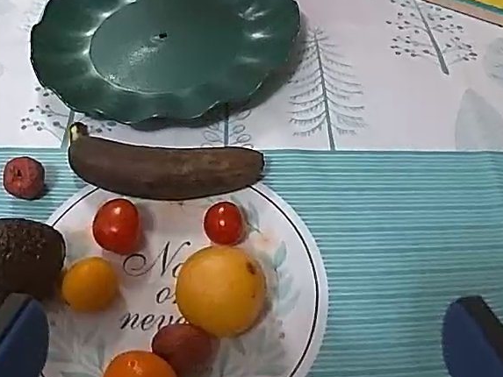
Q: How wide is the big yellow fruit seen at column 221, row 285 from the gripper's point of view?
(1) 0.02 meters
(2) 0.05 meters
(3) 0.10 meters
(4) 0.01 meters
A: (2)
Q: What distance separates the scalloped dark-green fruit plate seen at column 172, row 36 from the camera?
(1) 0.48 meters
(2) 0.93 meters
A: (1)
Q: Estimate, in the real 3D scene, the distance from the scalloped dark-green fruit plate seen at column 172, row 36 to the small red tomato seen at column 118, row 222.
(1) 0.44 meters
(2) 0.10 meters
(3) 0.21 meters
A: (3)
